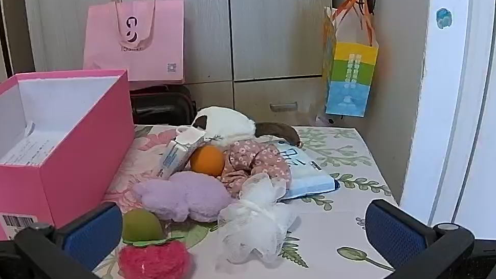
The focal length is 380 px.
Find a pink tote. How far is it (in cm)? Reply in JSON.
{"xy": [138, 36], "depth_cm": 109.1}
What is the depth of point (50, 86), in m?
0.545
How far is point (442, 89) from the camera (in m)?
0.654
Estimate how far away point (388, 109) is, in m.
0.821
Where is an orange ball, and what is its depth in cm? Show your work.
Position in the image: (206, 161)
Opposite edges: (191, 155), (224, 163)
Apparent size = sqrt((224 - 191)^2 + (163 - 155)^2) = 34 px
True size: about 3.9 cm
Depth = focal length * true size / apparent size = 380 * 3.9 / 34 = 43.6 cm
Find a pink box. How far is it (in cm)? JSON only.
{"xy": [38, 147], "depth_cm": 53.6}
